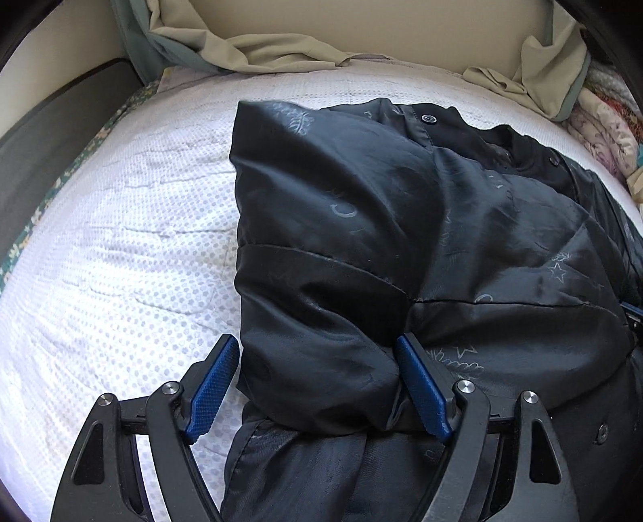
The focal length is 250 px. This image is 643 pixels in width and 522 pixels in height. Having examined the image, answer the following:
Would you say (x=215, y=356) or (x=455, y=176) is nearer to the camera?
(x=215, y=356)

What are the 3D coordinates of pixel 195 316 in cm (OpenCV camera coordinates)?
(-7.8, 3.3, 13.8)

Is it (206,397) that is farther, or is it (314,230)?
(314,230)

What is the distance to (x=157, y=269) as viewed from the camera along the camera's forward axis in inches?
6.36

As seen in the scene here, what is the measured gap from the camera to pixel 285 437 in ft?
0.26

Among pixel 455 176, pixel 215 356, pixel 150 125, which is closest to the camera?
pixel 215 356

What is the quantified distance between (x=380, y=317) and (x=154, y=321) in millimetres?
140

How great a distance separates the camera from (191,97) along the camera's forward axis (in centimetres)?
42.1

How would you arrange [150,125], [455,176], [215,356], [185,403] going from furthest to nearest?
[150,125] → [455,176] → [215,356] → [185,403]

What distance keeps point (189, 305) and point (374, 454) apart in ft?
0.44

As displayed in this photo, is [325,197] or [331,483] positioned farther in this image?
[325,197]

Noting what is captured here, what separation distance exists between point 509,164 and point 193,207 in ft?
1.09

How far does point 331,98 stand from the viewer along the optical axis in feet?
1.07

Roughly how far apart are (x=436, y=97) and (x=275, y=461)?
1.697 feet

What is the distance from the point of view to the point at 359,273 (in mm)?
94

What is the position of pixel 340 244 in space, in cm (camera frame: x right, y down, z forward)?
(0.7, -0.6, 9.6)

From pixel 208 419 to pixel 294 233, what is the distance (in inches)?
3.10

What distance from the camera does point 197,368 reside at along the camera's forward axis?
0.253 ft

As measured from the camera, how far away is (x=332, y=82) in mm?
373

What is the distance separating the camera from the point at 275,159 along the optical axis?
0.11 m

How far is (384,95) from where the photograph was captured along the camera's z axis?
0.33 meters

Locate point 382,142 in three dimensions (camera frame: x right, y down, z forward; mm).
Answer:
(34, -66, 124)

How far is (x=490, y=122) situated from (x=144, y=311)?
0.52 metres
